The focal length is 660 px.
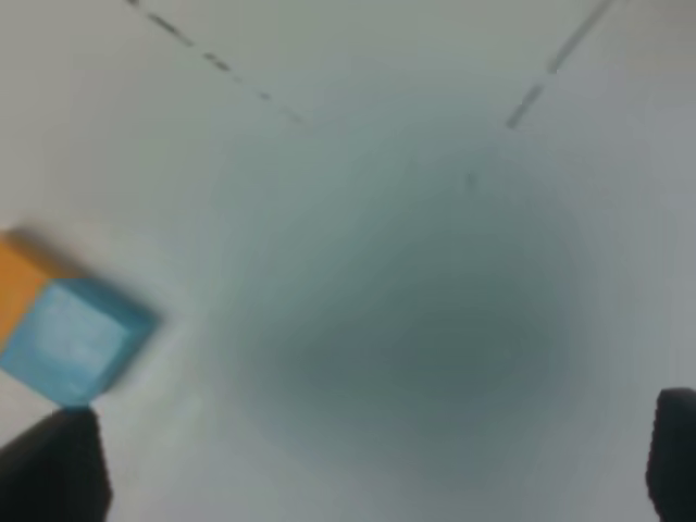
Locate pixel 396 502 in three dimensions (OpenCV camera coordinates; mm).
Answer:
(23, 120, 332)

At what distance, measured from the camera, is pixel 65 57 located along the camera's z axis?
0.315 m

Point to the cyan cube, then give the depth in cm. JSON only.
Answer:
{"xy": [72, 344], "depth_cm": 27.6}

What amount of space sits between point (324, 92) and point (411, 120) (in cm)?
4.7

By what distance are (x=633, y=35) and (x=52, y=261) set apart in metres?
0.321

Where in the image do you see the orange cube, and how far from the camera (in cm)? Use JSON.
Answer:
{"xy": [19, 288], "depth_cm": 27.5}

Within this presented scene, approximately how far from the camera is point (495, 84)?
351 mm

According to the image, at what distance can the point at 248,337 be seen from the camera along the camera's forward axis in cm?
32.4

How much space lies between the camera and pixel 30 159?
0.311 m

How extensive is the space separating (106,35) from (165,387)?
6.70 inches

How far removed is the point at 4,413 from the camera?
1.021ft

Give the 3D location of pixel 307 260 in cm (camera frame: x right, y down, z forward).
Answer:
(-2.2, -0.1, 33.1)

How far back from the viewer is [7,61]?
1.016 ft

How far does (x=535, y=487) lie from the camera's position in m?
0.345

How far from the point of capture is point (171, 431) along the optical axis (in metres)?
0.315

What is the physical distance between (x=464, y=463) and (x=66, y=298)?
0.206 m
